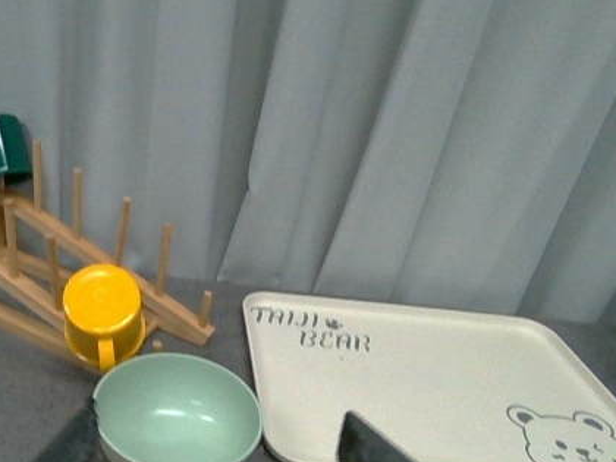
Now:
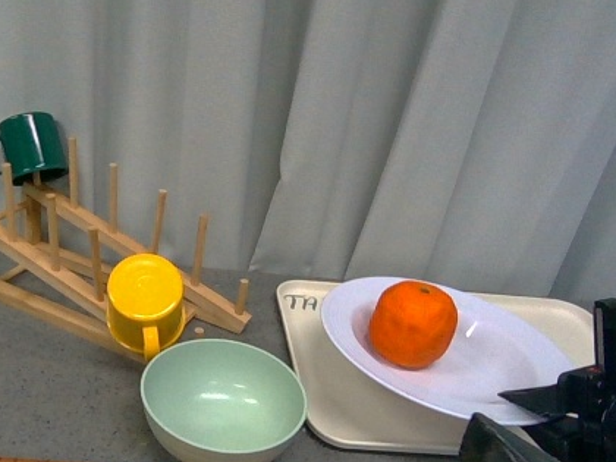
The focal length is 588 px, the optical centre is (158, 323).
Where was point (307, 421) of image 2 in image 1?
[264, 440]
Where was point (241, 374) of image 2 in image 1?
[198, 390]
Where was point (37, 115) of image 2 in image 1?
[1, 117]
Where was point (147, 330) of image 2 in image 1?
[102, 343]
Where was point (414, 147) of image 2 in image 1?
[383, 161]
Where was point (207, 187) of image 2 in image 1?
[174, 194]
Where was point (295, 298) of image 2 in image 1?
[261, 311]
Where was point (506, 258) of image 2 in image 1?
[475, 275]
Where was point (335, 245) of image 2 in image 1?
[304, 257]
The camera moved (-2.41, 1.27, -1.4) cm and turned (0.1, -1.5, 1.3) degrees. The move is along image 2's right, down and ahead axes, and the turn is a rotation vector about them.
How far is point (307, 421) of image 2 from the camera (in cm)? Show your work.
Same point in image 1: (264, 440)
Lens distortion: small
Corrected for the turn = (264, 440) rotated by (-0.1, 1.5, -1.3) degrees = (283, 439)
Shift in x = 283 - 307 = -24 px
Pixels from centre = 283 - 158 = 125 px
Depth = (focal length * move right - pixels from centre * move ahead) / shift = (588 * (-2.41) - 125 * (-1.4)) / (-24) = (-1417.08 - (-175)) / (-24) = -1242.08 / (-24) = 51.8 cm
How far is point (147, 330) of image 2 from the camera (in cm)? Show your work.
Same point in image 1: (102, 343)
Lens distortion: small
Corrected for the turn = (102, 343) rotated by (-0.1, 1.5, -1.3) degrees = (118, 345)
Shift in x = 118 - 147 = -29 px
Pixels from centre = 118 - 158 = -40 px
Depth = (focal length * move right - pixels from centre * move ahead) / shift = (588 * (-2.41) - (-40) * (-1.4)) / (-29) = (-1417.08 - 56) / (-29) = -1473.08 / (-29) = 50.8 cm
